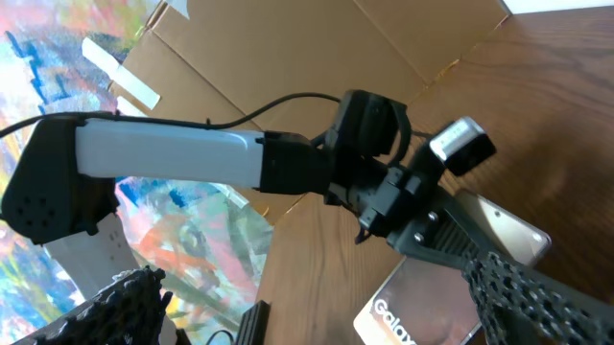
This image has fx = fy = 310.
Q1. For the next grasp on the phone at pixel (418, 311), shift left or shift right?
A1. Right.

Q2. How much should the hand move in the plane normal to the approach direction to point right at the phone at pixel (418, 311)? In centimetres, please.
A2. Right 9.5 centimetres; down 14.2 centimetres.

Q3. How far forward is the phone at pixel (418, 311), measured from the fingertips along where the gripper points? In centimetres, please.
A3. 11.4 centimetres.

